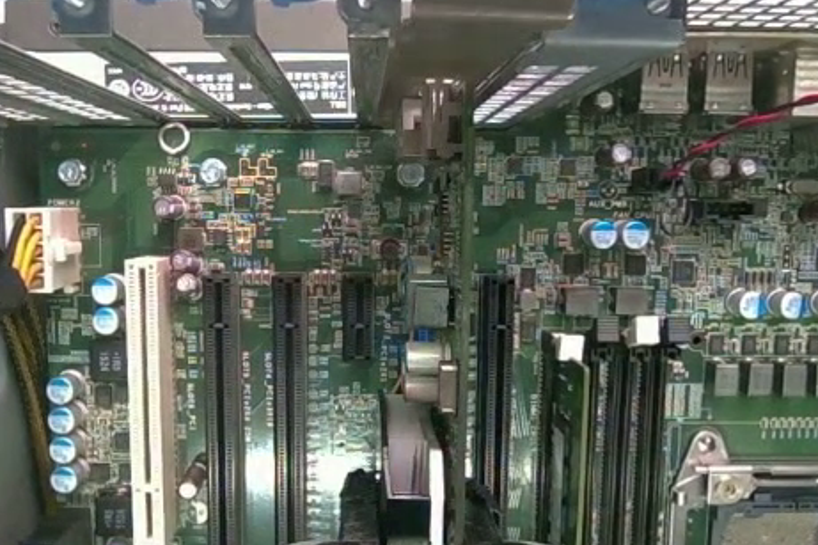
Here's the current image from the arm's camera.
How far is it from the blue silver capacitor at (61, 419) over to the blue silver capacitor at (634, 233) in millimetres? 175 mm
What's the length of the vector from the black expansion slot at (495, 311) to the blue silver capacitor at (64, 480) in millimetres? 137 mm
